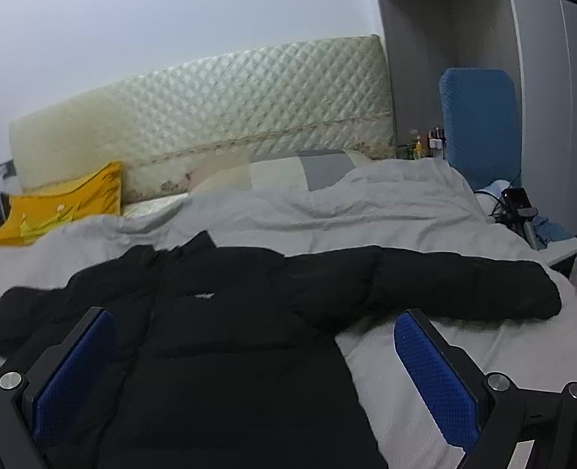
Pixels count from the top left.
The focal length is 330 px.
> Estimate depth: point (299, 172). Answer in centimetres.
103.0 cm
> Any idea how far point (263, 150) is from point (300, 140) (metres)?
0.153 m
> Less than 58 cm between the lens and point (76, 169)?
No
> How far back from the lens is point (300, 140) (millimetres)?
1281 mm
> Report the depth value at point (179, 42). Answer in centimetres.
114.0 cm
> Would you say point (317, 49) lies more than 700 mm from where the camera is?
Yes
